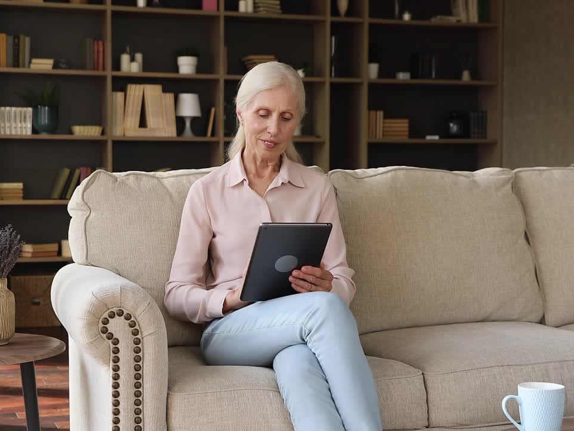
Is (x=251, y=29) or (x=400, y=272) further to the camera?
(x=251, y=29)

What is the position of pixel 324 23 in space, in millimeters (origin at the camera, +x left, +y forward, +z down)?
(-256, 5744, -1314)

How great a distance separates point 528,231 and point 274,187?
974 millimetres

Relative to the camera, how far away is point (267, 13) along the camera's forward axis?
559 cm

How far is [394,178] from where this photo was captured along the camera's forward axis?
2692 mm

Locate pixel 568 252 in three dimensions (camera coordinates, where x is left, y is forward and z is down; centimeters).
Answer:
(-93, 278, 12)

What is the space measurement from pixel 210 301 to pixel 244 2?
381 cm

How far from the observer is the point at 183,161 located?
584 cm

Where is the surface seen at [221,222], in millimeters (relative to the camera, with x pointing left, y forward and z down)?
(181, 2304, 21)

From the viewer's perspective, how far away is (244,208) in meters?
2.33

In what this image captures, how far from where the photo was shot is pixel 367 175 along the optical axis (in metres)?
2.68

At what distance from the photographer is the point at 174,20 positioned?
5.75 metres

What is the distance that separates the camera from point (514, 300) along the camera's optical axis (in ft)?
8.77

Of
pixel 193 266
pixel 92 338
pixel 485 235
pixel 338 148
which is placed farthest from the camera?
pixel 338 148

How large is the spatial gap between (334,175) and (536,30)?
12.2 ft

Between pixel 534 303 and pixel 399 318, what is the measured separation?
0.48m

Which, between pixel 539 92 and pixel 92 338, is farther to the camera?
pixel 539 92

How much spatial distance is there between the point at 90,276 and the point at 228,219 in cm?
42

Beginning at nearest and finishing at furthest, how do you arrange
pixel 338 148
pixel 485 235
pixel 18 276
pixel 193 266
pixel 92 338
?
pixel 92 338
pixel 193 266
pixel 485 235
pixel 18 276
pixel 338 148

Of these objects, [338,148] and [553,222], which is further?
[338,148]

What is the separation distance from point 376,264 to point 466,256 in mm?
312

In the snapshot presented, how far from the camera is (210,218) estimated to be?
2.31 meters

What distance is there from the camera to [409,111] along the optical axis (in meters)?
6.27
